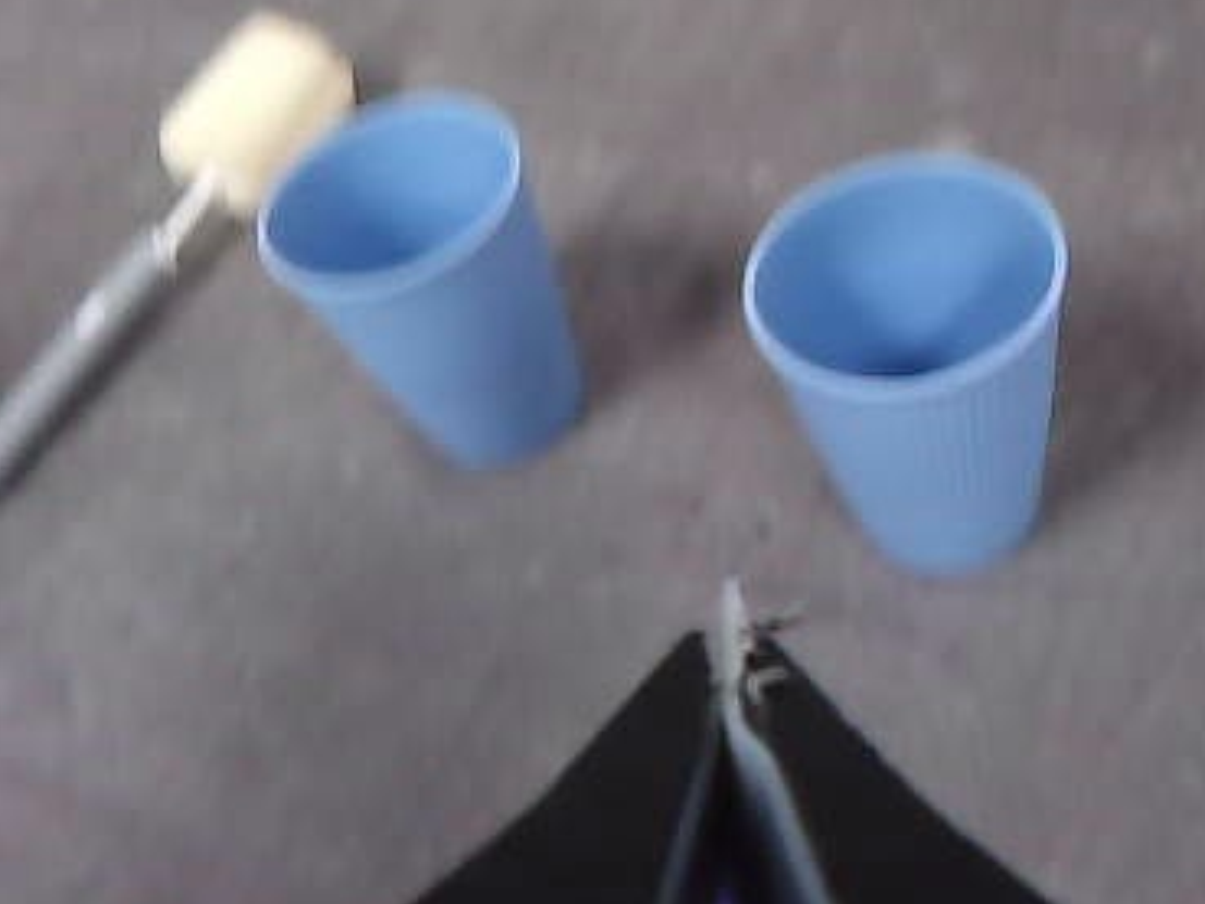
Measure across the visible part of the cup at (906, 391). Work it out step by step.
Physical size ~ 12.1 cm
Endpoints: (906, 155), (906, 566)
Size in pixels = 566 - 155 = 411 px
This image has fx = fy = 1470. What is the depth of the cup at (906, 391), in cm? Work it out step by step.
Distance from the camera = focal length * physical size / size in pixels = 1470 * 12.1 / 411 = 43.3 cm
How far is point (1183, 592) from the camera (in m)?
0.42
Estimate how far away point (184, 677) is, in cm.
47.9
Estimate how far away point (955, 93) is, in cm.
57.2
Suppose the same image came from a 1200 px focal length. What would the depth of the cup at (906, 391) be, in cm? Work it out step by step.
Distance from the camera = focal length * physical size / size in pixels = 1200 * 12.1 / 411 = 35.3 cm
